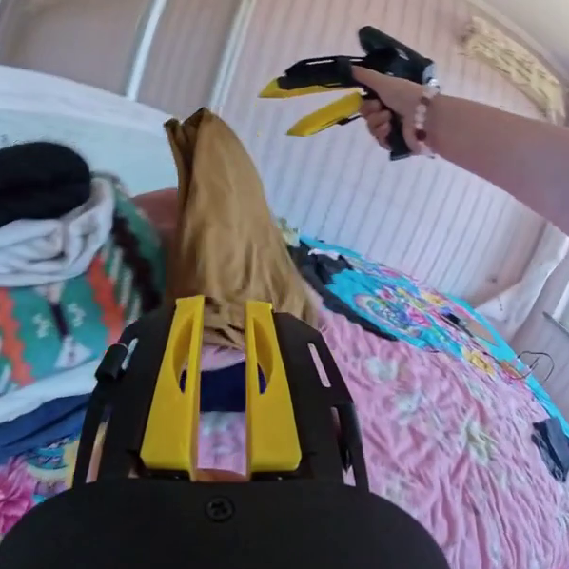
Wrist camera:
Prompt: Depth to the surface at 320,452, please. In centimeters, please.
Response: 6.3 centimetres.

Prompt: Check if the pink floral quilt near 436,441 is closer to camera than the surface at 291,153. Write 1 for yes and 0 for no.
Response: 1

